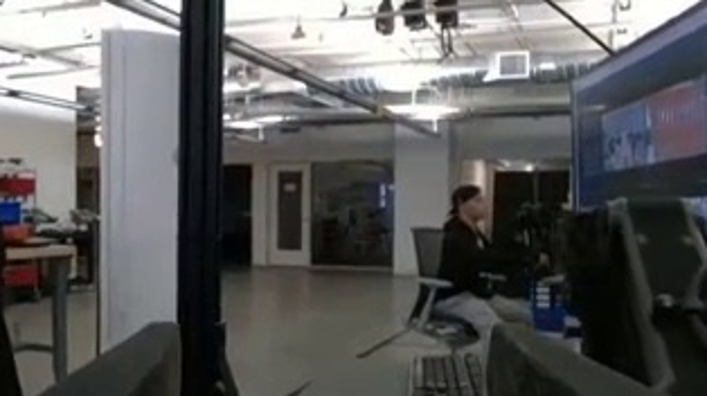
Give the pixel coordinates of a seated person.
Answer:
(462, 248)

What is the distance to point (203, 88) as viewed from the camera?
0.709 meters

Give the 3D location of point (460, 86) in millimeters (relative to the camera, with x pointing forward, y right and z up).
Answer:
(6026, 832, 887)

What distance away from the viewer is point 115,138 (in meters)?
4.301

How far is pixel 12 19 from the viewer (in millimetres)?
5631

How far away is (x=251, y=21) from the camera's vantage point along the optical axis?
5742mm

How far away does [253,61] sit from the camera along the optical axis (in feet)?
18.826

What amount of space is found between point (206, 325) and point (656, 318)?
0.443 metres

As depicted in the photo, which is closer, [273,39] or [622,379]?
[622,379]

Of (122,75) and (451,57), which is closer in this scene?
(122,75)

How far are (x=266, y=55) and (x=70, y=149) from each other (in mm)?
1884

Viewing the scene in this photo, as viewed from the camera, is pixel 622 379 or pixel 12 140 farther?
pixel 12 140

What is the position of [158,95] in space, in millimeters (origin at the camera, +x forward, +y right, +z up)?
(4460, -1216, 637)

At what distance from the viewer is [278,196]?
586.3cm

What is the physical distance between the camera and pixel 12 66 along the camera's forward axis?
230.20 inches

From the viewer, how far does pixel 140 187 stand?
14.374 feet

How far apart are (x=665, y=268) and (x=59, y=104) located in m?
6.238

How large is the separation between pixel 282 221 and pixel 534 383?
19.031ft
